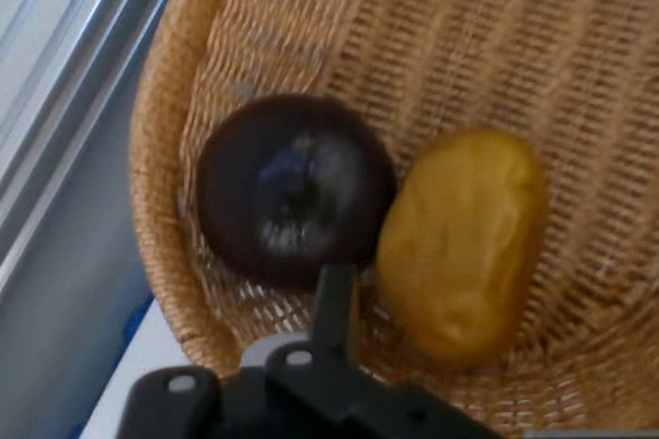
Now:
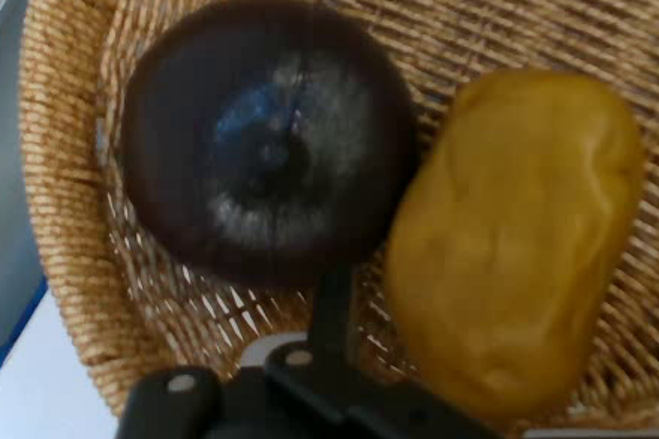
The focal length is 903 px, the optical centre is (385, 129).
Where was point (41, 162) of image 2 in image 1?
[145, 211]
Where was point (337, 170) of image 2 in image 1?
[339, 199]
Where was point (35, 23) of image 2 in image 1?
[138, 122]
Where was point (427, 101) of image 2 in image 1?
[403, 161]
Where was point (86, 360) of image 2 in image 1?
[180, 337]
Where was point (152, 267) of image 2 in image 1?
[219, 286]
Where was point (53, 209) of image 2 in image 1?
[153, 241]
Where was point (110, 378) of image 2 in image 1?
[196, 348]
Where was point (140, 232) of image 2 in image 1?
[210, 260]
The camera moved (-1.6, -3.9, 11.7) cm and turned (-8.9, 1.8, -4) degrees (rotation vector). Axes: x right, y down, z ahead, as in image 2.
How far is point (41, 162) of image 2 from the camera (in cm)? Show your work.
Same point in image 1: (145, 211)
Lens distortion: small
Without the rotation = (145, 211) rotated by (8.9, -1.8, 4) degrees = (114, 53)
Disparity in y = 53 - 162 = -109 px
Pixels from centre = 53 - 129 = -76 px
Depth = (focal length × move down - pixels from centre × move ahead) / disparity = (903 × (-3.9) - (-76) × 11.7) / (-109) = (-3521.7 - (-889.2)) / (-109) = -2632.5 / (-109) = 24.2 cm
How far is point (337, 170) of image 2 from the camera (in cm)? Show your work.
Same point in image 1: (339, 199)
Lens distortion: small
Without the rotation = (339, 199) rotated by (8.9, -1.8, 4) degrees = (311, 54)
Disparity in y = 54 - 170 = -116 px
Pixels from centre = 54 - 129 = -75 px
Depth = (focal length × move down - pixels from centre × move ahead) / disparity = (903 × (-3.9) - (-75) × 11.7) / (-116) = (-3521.7 - (-877.5)) / (-116) = -2644.2 / (-116) = 22.8 cm
